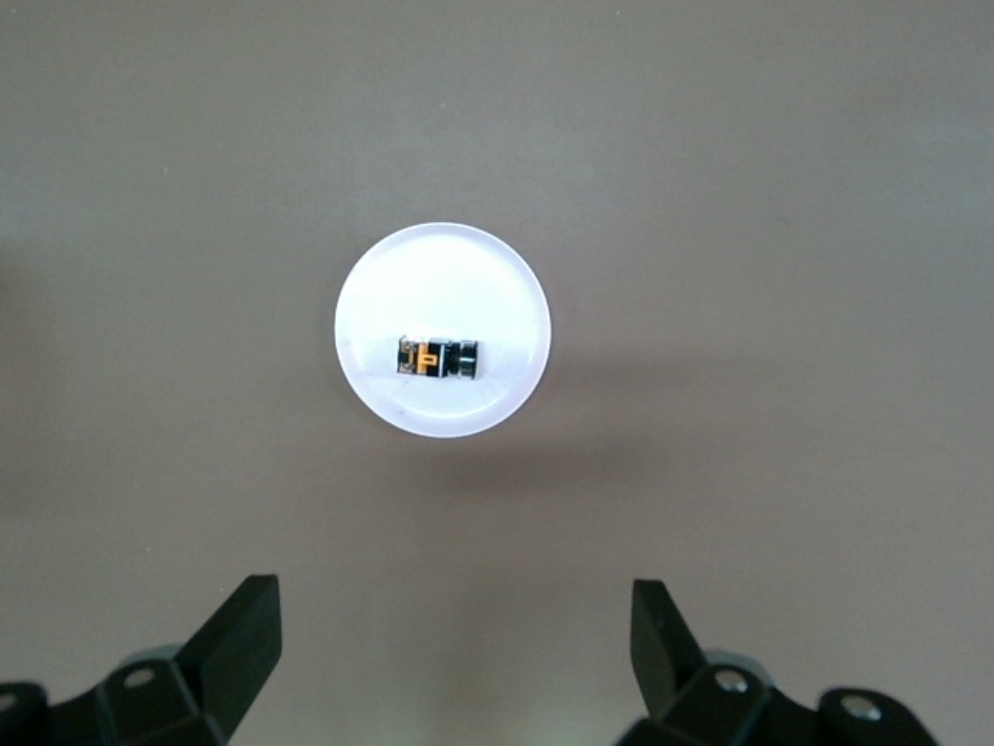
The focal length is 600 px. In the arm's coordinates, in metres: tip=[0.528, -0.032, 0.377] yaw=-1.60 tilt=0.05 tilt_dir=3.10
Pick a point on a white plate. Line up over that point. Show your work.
White plate: pixel (446, 280)
Going straight down, the gripper lands at: (484, 372)
Error right in the image ≈ -0.031 m
Error up in the image ≈ 0.082 m
Image right, in the arm's axes = (cos(yaw), sin(yaw)) = (cos(-1.60), sin(-1.60)) = (-0.029, -1.000)
Image up, in the arm's axes = (-sin(yaw), cos(yaw)) = (1.000, -0.029)
Move = error right * image right + error up * image up = -0.031 * (-0.029, -1.000) + 0.082 * (1.000, -0.029) = (0.083, 0.029) m
Goal = tip + move = (0.528, -0.032) + (0.083, 0.029) = (0.611, -0.003) m
Distance to move = sqrt(0.083^2 + 0.029^2) = 0.088 m
Already lined up (within 0.02 m)? 0.088 >= 0.02, so no
